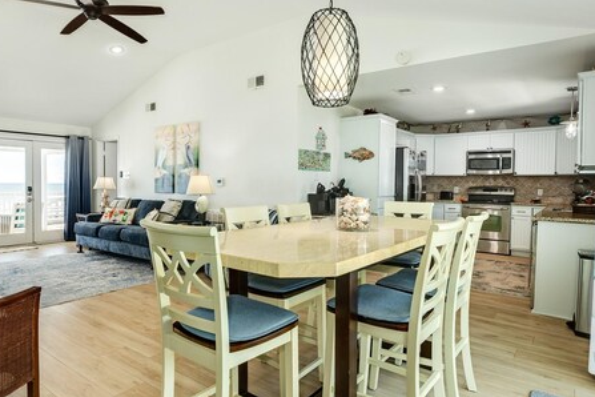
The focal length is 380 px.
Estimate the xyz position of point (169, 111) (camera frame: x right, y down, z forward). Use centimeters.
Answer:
(-222, -151, 645)

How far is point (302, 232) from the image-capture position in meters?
2.22

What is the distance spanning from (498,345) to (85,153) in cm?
768

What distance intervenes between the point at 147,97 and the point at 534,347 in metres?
6.68

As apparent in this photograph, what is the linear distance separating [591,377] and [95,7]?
4902 millimetres

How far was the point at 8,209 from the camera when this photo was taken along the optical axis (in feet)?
21.9

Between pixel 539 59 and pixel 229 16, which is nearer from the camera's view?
pixel 539 59

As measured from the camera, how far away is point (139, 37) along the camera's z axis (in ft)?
13.6

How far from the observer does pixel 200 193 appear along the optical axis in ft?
18.1

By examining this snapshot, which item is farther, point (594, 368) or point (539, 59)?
point (539, 59)

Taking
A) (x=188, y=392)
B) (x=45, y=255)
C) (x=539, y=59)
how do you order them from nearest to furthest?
(x=188, y=392), (x=539, y=59), (x=45, y=255)

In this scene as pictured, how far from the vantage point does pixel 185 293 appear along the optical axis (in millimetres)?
1402

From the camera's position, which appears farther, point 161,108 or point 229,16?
point 161,108

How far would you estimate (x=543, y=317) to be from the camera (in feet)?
11.4

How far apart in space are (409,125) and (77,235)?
631 cm

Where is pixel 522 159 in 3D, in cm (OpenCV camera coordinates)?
(370, -65, 647)

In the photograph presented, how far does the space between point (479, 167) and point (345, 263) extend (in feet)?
20.5

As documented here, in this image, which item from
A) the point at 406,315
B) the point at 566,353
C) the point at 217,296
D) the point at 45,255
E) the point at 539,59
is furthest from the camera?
the point at 45,255

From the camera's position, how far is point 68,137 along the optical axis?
23.9ft

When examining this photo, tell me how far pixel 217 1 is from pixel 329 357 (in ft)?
14.2

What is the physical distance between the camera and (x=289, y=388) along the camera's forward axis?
63.8 inches

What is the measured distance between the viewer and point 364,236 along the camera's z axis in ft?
6.91

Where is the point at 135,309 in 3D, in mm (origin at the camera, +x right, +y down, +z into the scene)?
(-1525, 1039, 3497)
